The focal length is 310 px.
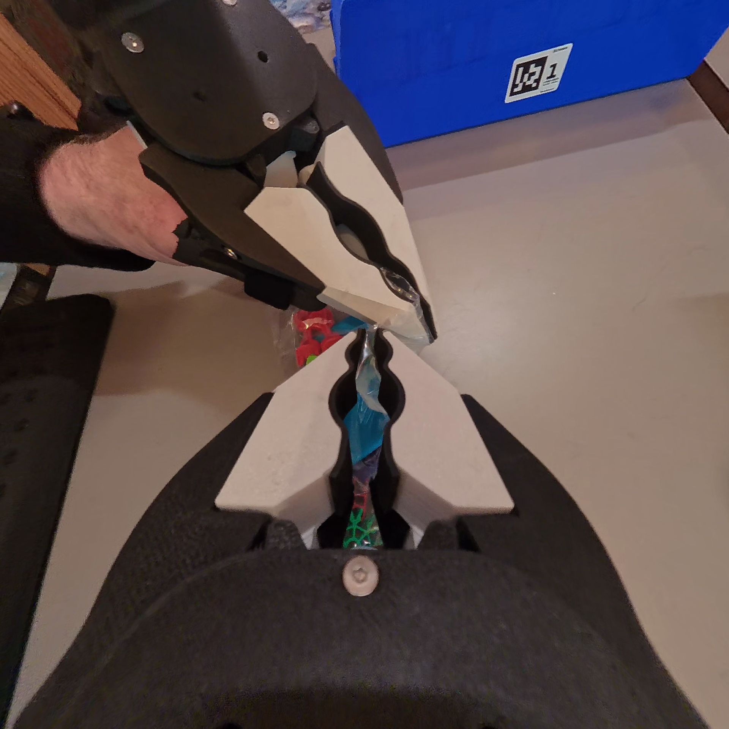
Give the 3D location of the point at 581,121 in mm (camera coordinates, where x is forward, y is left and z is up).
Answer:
(253, -180, 201)

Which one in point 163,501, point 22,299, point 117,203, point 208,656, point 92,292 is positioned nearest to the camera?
point 208,656

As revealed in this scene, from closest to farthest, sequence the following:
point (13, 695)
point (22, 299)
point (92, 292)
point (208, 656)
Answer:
1. point (208, 656)
2. point (13, 695)
3. point (92, 292)
4. point (22, 299)

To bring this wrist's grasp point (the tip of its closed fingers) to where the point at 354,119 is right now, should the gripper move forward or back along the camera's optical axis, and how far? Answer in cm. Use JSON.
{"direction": "back", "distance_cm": 2.0}

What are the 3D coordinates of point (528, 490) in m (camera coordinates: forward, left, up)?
(0.067, -0.036, -0.028)

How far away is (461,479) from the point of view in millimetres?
69

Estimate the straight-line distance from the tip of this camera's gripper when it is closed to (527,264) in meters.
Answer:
0.14

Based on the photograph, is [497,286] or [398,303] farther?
[497,286]

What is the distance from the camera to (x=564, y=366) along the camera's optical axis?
188 millimetres

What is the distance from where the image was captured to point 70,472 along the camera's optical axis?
221 mm

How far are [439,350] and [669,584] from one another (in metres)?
0.16

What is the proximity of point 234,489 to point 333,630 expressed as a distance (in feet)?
0.12

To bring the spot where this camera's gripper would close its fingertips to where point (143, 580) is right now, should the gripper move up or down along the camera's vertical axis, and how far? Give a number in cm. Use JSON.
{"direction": "down", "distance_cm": 5.1}

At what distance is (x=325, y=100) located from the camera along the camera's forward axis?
0.418 feet

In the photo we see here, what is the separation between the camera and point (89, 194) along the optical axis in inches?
5.50

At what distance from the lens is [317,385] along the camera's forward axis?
0.321 ft

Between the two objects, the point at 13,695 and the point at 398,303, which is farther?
the point at 13,695

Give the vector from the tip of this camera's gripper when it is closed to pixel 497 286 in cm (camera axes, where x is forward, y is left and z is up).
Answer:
(6.3, -9.3, 4.0)

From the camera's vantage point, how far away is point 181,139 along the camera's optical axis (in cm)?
10.0

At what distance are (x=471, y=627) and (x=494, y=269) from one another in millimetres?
220

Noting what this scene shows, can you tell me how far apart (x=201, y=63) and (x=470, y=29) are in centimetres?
20.1

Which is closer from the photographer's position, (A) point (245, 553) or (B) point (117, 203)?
(A) point (245, 553)

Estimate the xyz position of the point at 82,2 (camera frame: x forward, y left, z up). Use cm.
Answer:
(8.9, 8.2, 10.6)

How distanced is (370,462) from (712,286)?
0.780 ft

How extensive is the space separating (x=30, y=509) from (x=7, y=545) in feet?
0.07

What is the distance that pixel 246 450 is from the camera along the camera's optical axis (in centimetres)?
7.5

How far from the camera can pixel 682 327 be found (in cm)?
18.4
